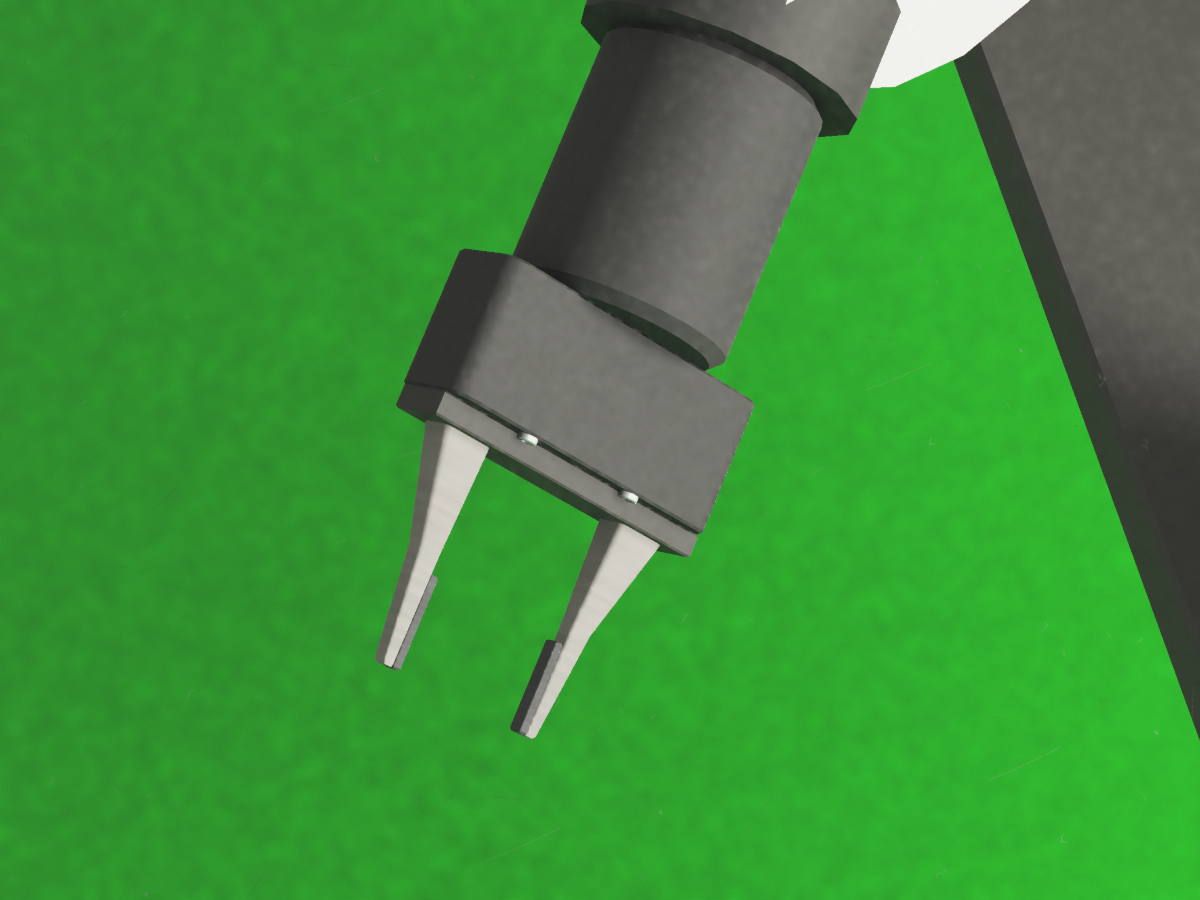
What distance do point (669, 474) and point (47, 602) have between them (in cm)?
150.0

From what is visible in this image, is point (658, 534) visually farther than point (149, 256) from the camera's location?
No

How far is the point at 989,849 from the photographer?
2.294 m

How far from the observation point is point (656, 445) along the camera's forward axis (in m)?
0.929

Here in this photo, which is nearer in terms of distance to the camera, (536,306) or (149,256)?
(536,306)

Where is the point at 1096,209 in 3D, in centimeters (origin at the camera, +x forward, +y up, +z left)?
(134.1, 8.1, -16.8)

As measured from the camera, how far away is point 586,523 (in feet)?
7.990

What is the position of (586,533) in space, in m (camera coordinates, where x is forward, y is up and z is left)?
(2.431, -0.051, 0.008)

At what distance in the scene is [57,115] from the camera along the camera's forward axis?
263.8 cm

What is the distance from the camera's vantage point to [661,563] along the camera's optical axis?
7.932 feet

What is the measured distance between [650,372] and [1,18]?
183.8cm

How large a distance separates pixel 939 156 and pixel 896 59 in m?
1.692

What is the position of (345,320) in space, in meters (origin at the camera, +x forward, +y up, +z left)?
(2.533, 0.083, 0.163)

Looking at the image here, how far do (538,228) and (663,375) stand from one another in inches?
1.79

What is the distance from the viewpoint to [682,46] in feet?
3.006

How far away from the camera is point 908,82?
267.6 centimetres

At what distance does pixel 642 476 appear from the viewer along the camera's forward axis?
92.7 cm

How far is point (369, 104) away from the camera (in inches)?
104.38

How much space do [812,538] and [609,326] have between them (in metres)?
1.525

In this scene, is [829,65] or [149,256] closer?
[829,65]

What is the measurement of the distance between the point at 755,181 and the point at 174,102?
5.802 feet
